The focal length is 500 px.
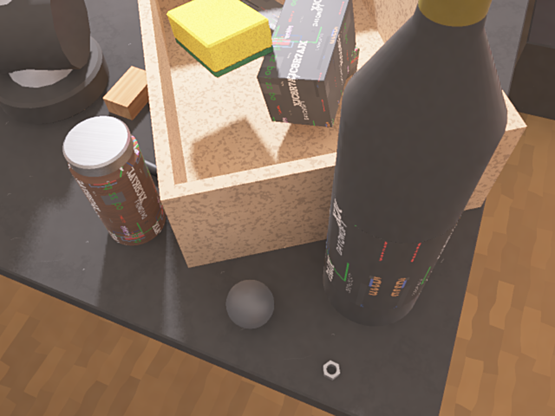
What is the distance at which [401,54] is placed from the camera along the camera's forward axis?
239 millimetres

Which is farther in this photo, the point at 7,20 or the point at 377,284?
the point at 7,20

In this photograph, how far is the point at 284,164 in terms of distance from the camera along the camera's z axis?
40.1cm

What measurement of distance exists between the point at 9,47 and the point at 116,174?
238mm

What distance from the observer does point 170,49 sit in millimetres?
658

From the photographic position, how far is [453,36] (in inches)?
8.72

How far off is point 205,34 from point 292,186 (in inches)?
7.14

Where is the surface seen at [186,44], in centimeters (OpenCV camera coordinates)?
(-9.4, -17.0, 51.4)

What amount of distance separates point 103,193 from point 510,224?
122.4 centimetres

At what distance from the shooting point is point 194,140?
57.1 cm

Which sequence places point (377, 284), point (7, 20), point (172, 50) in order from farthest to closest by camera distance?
point (172, 50) → point (7, 20) → point (377, 284)

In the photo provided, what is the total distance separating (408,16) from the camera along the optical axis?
56.2 centimetres

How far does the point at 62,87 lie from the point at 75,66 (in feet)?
0.13

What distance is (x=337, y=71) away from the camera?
514mm

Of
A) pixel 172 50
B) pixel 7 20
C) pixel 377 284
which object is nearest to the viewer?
pixel 377 284

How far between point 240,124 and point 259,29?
0.13 m

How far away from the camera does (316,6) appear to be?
519 millimetres

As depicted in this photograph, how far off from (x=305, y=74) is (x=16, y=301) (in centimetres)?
114.1

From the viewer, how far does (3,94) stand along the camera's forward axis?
0.58 meters

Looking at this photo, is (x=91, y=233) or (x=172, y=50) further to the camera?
(x=172, y=50)

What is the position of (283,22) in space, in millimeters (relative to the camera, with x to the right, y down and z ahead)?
(6, -192, 518)

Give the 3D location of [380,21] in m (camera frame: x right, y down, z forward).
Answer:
(0.131, -0.239, 0.646)
